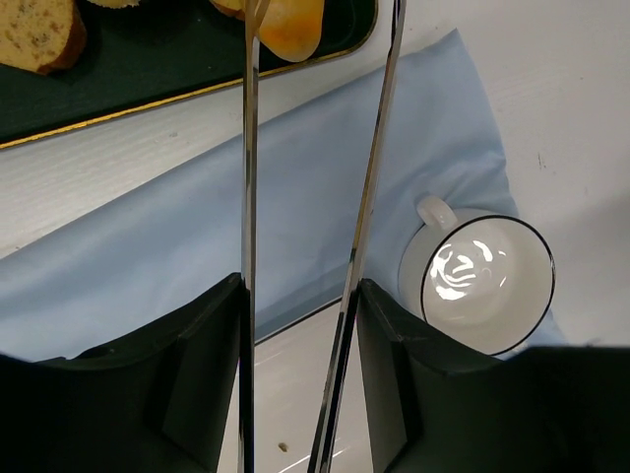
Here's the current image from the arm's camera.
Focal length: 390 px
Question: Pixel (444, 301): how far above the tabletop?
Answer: It's 17 mm up.

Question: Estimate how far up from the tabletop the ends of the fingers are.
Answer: The tips are 148 mm up.

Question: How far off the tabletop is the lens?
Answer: It's 291 mm up.

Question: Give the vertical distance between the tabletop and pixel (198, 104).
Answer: It's 0 mm up.

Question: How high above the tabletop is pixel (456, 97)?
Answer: Its height is 20 mm.

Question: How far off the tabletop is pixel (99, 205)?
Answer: It's 0 mm up.

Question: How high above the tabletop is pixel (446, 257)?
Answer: It's 20 mm up.

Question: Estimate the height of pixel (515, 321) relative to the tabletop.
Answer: It's 39 mm up.

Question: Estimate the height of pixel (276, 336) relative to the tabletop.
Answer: It's 26 mm up.

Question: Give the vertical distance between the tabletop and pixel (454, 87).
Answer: It's 21 mm up.

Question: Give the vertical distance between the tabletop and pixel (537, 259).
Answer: It's 45 mm up.

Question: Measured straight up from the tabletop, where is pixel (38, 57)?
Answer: It's 27 mm up.

